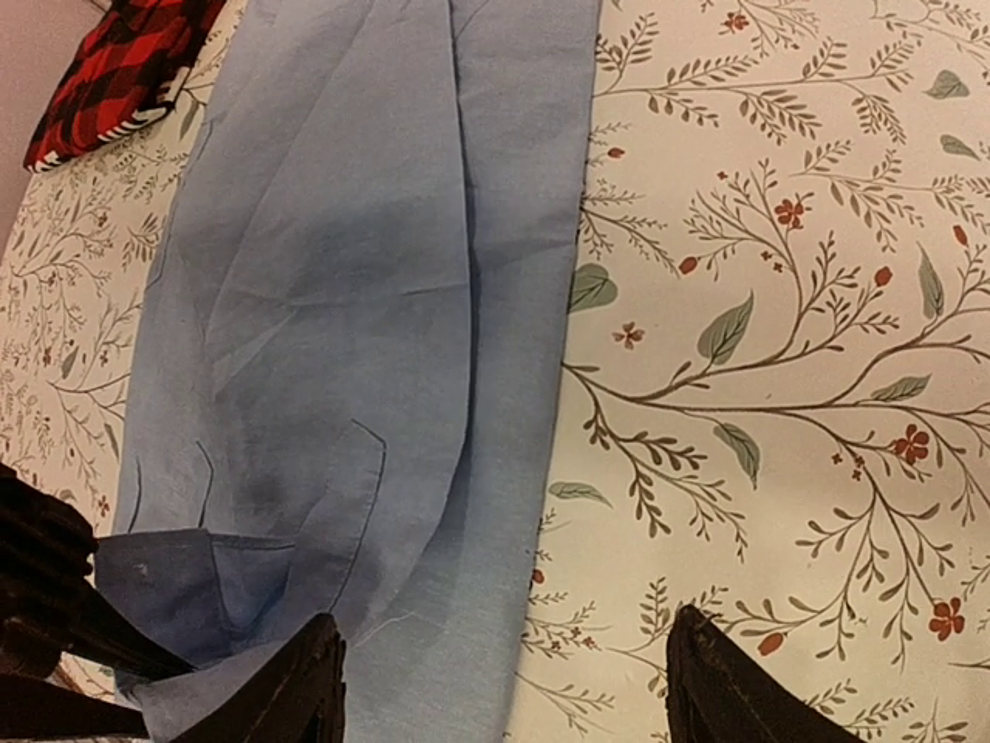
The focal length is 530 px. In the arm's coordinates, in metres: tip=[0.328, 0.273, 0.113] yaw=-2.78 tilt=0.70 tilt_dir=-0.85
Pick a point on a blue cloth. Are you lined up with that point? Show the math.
Blue cloth: at (342, 409)
Where the gripper would land if it went straight down: (583, 557)
Offset right in the image ≈ -0.102 m
Offset up in the image ≈ 0.062 m
Image right, in the arm's axes = (cos(yaw), sin(yaw)) = (cos(-2.78), sin(-2.78)) = (-0.935, -0.354)
Image up, in the arm's axes = (-sin(yaw), cos(yaw)) = (0.354, -0.935)
Move = offset right × image right + offset up × image up = -0.102 × (-0.935, -0.354) + 0.062 × (0.354, -0.935) = (0.117, -0.022) m
Target = tip + move = (0.328, 0.273) + (0.117, -0.022) = (0.445, 0.251) m
Distance to move = √(0.117² + (-0.022)²) = 0.119 m
Lined up (within 0.02 m)? 0.119 ≥ 0.02, so no
